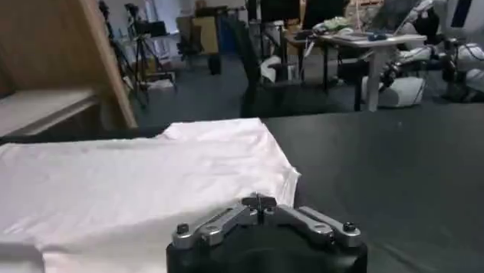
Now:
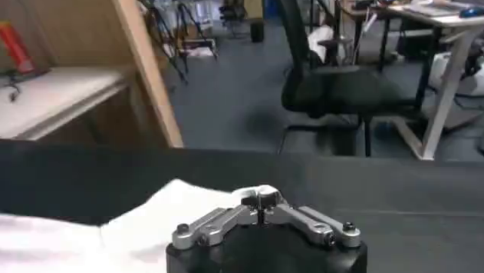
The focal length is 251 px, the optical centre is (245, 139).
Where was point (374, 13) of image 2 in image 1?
[312, 41]
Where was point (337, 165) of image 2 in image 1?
[276, 118]
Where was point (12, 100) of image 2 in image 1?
out of view
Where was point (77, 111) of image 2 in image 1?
[54, 120]
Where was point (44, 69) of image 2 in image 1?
[8, 92]
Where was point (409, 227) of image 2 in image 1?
[318, 137]
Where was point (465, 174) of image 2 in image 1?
[352, 113]
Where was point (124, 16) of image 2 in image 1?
[99, 38]
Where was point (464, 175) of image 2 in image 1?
[352, 113]
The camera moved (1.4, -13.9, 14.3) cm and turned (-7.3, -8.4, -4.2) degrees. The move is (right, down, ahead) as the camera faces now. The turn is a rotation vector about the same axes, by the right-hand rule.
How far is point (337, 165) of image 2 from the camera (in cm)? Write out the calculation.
Same point in image 1: (276, 118)
Lens distortion: small
With the camera's turn undone = (276, 118) rotated by (7.3, 8.4, 4.2) degrees = (318, 88)
Parallax in y = 88 - 165 = -77 px
Pixels from centre = 88 - 139 = -51 px
Depth = (focal length * move down - pixels from centre * move ahead) / parallax = (251 * (-13.9) - (-51) * 14.3) / (-77) = (-3488.9 - (-729.3)) / (-77) = -2759.6 / (-77) = 35.8 cm
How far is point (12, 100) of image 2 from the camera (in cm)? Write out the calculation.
Same point in image 1: out of view, so can't triangulate
Estimated depth: about 83.6 cm
